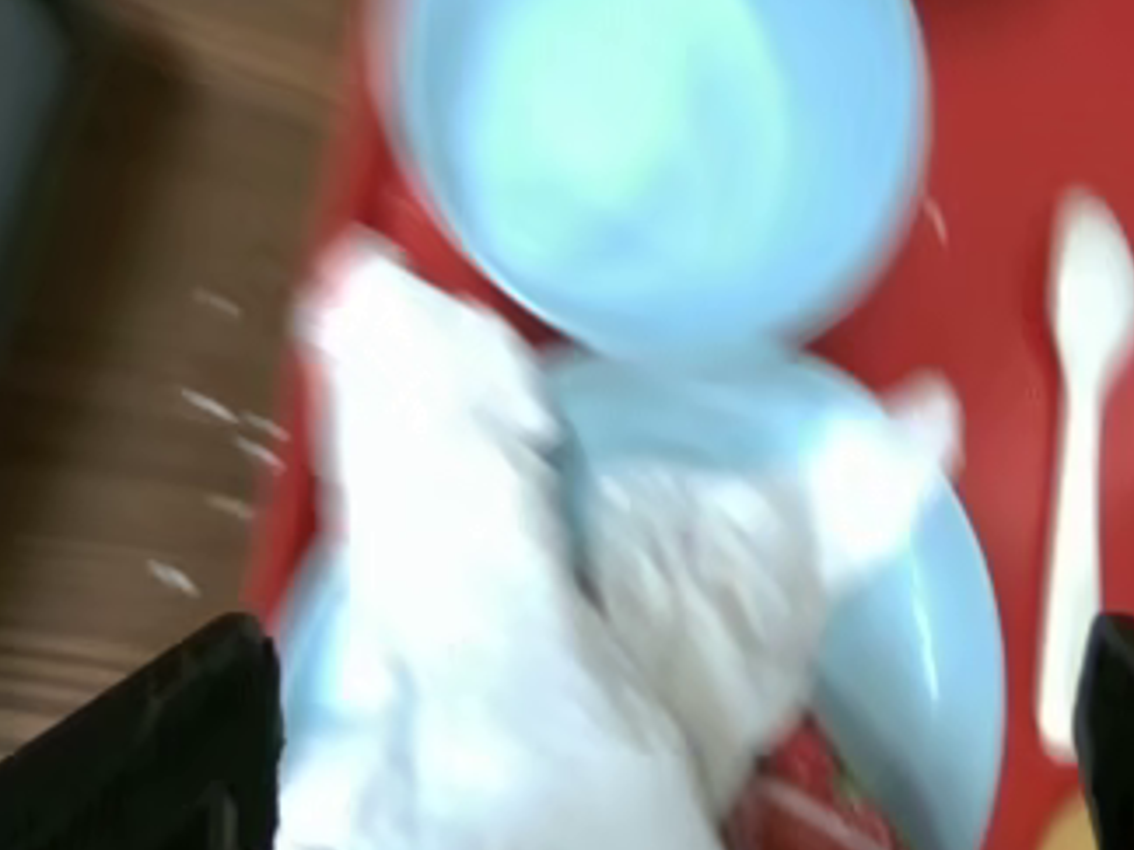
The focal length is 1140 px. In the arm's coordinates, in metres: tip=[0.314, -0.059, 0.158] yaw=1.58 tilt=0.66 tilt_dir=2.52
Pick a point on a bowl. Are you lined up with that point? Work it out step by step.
Bowl: at (652, 26)
Spot straight below the gripper: (392, 483)
Offset right in the image ~ 0.065 m
Offset up in the image ~ 0.104 m
Image right, in the arm's axes = (cos(yaw), sin(yaw)) = (cos(1.58), sin(1.58)) = (-0.009, 1.000)
Image up, in the arm's axes = (-sin(yaw), cos(yaw)) = (-1.000, -0.009)
Move = offset right * image right + offset up * image up = 0.065 * (-0.009, 1.000) + 0.104 * (-1.000, -0.009) = (-0.105, 0.064) m
New position = tip + move = (0.314, -0.059) + (-0.105, 0.064) = (0.209, 0.005) m
Length of the move = sqrt((-0.105)**2 + 0.064**2) = 0.123 m
Lined up (within 0.02 m)? 0.123 >= 0.02, so no
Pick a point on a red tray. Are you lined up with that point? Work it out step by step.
Red tray: at (1125, 36)
Spot straight below the gripper: (392, 483)
Offset right in the image ~ 0.224 m
Offset up in the image ~ 0.122 m
Image right, in the arm's axes = (cos(yaw), sin(yaw)) = (cos(1.58), sin(1.58)) = (-0.009, 1.000)
Image up, in the arm's axes = (-sin(yaw), cos(yaw)) = (-1.000, -0.009)
Move = offset right * image right + offset up * image up = 0.224 * (-0.009, 1.000) + 0.122 * (-1.000, -0.009) = (-0.124, 0.223) m
New position = tip + move = (0.314, -0.059) + (-0.124, 0.223) = (0.190, 0.164) m
Length of the move = sqrt((-0.124)**2 + 0.223**2) = 0.255 m
Lined up (within 0.02 m)? 0.255 >= 0.02, so no
